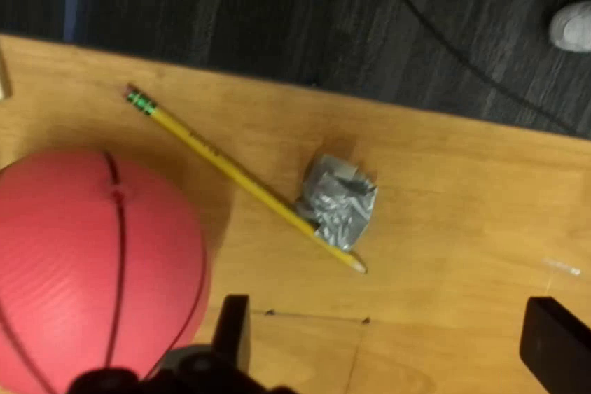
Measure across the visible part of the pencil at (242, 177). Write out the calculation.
Actual span ≈ 18.0 cm
Opposite edges: (126, 89), (366, 270)
Span in the image = sqrt((366 - 126)^2 + (270 - 89)^2) = 301 px
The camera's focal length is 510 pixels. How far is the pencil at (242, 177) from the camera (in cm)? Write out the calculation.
Distance = focal length * actual span / span in the image = 510 * 18.0 / 301 = 30.5 cm
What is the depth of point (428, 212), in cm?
33.3
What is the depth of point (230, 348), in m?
0.125
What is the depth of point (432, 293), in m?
0.358
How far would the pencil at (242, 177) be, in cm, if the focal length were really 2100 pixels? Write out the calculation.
Distance = focal length * actual span / span in the image = 2100 * 18.0 / 301 = 125.6 cm
